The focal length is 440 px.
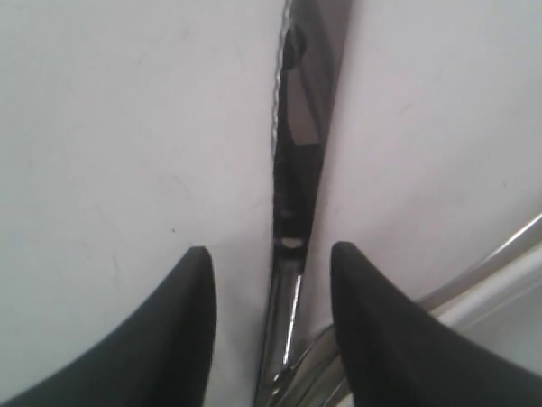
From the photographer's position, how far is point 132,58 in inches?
4.71

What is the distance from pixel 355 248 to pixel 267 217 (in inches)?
1.17

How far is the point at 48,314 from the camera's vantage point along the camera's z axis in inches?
5.35

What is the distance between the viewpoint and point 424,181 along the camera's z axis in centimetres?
13.4

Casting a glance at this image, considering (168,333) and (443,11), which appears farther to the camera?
(443,11)

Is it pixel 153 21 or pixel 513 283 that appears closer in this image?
pixel 153 21

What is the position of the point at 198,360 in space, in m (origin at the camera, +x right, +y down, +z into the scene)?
(-0.016, 0.035, 0.102)

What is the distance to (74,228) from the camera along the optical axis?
0.426 feet

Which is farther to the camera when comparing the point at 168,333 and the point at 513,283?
the point at 513,283

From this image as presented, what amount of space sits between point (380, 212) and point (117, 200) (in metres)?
0.078

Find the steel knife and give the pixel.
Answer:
(300, 150)

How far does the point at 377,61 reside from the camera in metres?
0.125

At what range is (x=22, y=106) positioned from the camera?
0.121 m

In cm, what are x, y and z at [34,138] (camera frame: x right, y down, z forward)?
(-6.6, -1.8, 12.3)

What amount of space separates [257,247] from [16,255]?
0.070 metres

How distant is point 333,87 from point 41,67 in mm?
80

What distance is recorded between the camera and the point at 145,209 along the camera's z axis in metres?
0.130

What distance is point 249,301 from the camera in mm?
140
